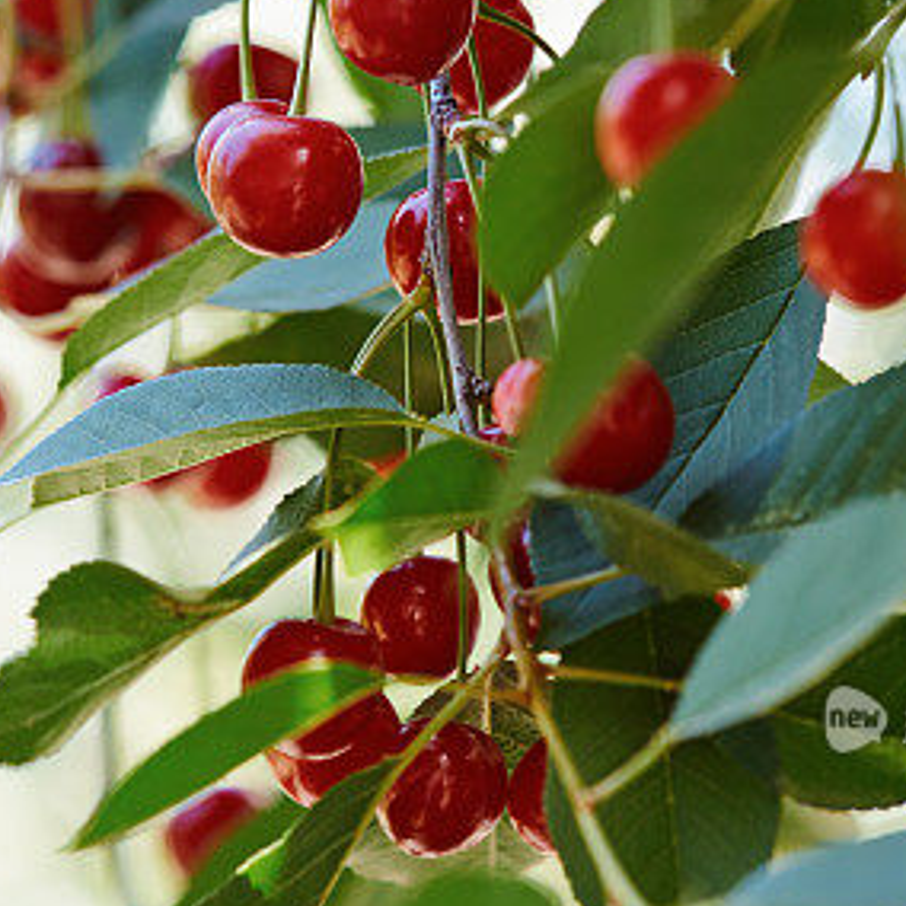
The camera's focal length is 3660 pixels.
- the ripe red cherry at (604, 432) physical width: 1.6 cm
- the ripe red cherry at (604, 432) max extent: 2.3 cm
